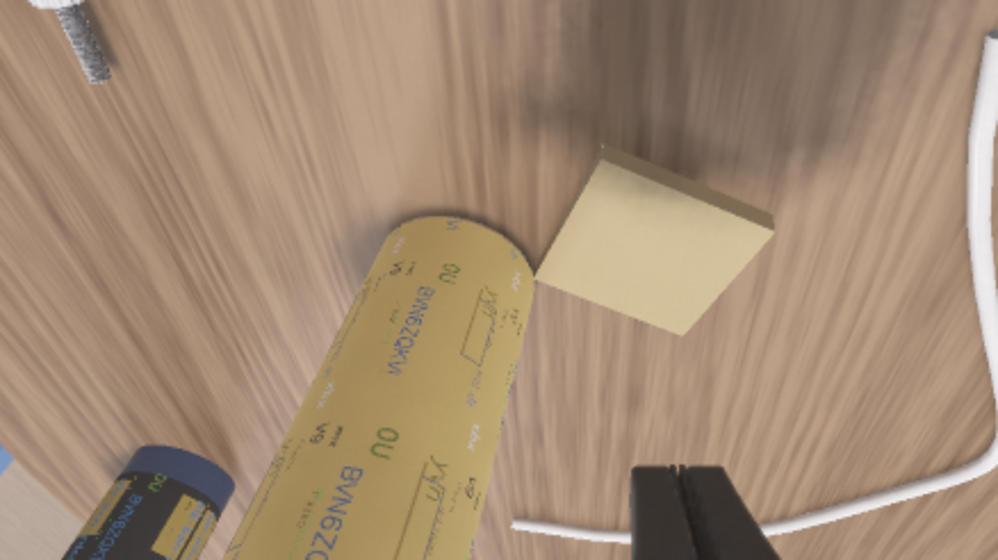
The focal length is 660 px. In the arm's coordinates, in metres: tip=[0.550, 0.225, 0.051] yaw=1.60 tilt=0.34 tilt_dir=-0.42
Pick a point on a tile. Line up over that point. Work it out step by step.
Tile: at (650, 242)
Where the gripper would land: (680, 168)
Error right in the image ≈ -0.006 m
Error up in the image ≈ -0.023 m
Image right, in the arm's axes = (cos(yaw), sin(yaw)) = (cos(1.60), sin(1.60)) = (-0.029, 1.000)
Image up, in the arm's axes = (-sin(yaw), cos(yaw)) = (-1.000, -0.029)
Move = error right × image right + error up × image up = -0.006 × (-0.029, 1.000) + (-0.023) × (-1.000, -0.029) = (0.023, -0.005) m
New position = tip + move = (0.550, 0.225) + (0.023, -0.005) = (0.573, 0.220) m
Distance to move = √(0.023² + (-0.005)²) = 0.024 m
Lined up before moving (within 0.02 m)? 0.024 ≥ 0.02, so no
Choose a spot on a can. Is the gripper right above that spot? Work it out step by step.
Can: at (363, 513)
Where the gripper would land: (680, 168)
Error right in the image ≈ -0.061 m
Error up in the image ≈ -0.025 m
Image right, in the arm's axes = (cos(yaw), sin(yaw)) = (cos(1.60), sin(1.60)) = (-0.029, 1.000)
Image up, in the arm's axes = (-sin(yaw), cos(yaw)) = (-1.000, -0.029)
Move = error right × image right + error up × image up = -0.061 × (-0.029, 1.000) + (-0.025) × (-1.000, -0.029) = (0.027, -0.060) m
New position = tip + move = (0.550, 0.225) + (0.027, -0.060) = (0.577, 0.165) m
Distance to move = √(0.027² + (-0.060)²) = 0.066 m
Lined up (within 0.02 m)? 0.066 ≥ 0.02, so no
